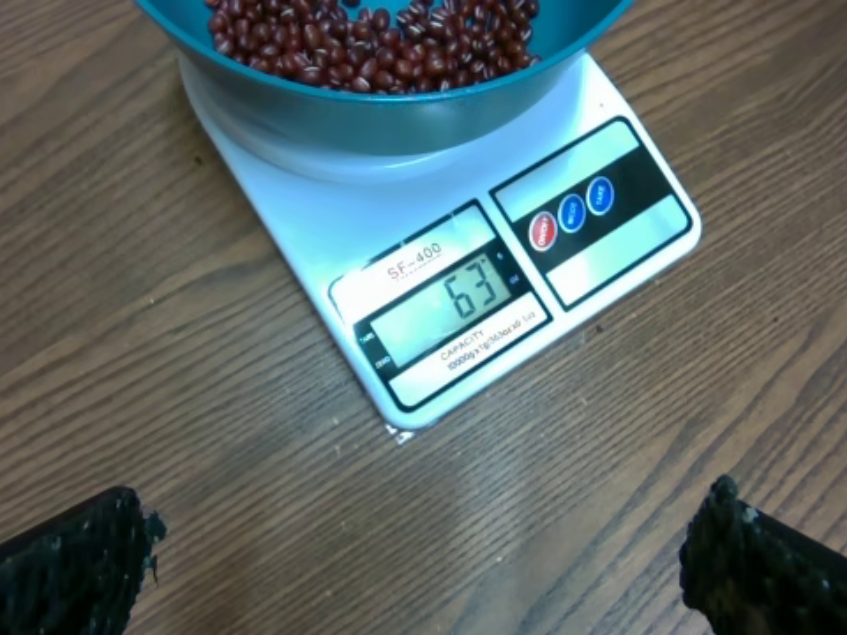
Figure out the distance from the fingertips to the scale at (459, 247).
139 mm
What's the image-vertical offset of the blue bowl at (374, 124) from the gripper's line in the wrist camera?
51 mm up
side-to-side offset of the blue bowl from fingertips
14 mm left
